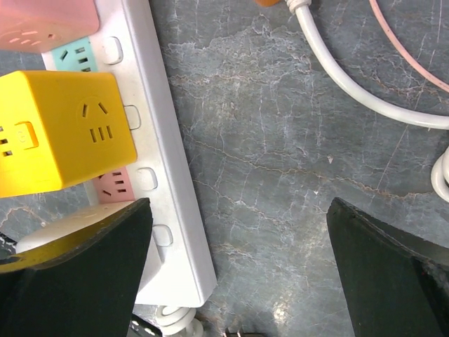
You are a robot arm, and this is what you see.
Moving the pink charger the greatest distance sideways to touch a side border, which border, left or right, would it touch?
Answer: Right.
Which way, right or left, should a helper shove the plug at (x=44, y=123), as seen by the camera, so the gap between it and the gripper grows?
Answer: Left.
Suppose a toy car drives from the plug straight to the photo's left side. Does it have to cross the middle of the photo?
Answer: No.
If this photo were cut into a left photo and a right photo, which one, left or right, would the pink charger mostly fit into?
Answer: Left.
